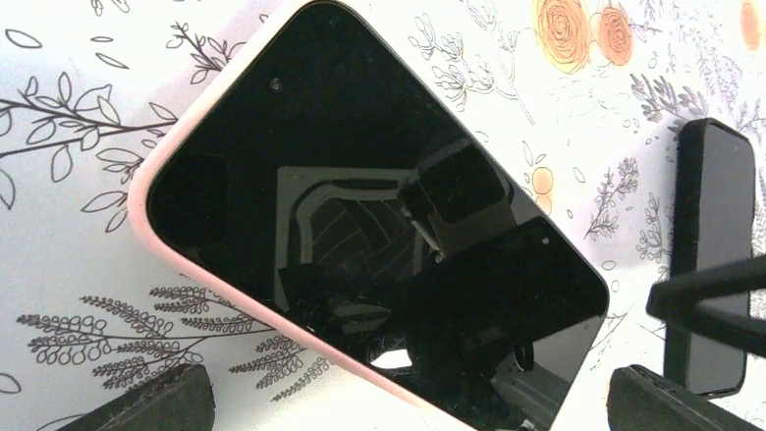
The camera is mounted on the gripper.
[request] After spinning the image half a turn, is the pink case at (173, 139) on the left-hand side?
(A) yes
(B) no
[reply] (B) no
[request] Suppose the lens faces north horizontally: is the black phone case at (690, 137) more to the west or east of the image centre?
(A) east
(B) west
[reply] (A) east
